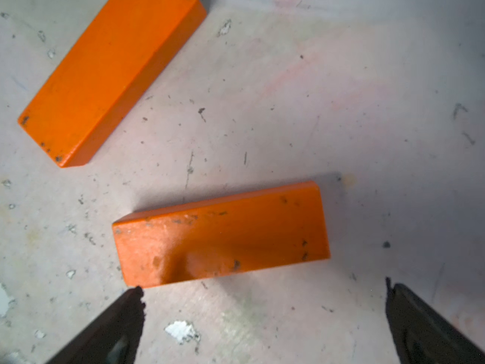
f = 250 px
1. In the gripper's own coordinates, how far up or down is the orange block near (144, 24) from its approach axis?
8.5 cm up
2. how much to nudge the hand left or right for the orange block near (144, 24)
4.8 cm left
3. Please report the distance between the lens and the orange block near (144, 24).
10.4 cm
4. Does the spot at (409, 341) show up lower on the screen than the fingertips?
yes
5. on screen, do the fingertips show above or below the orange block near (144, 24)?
below
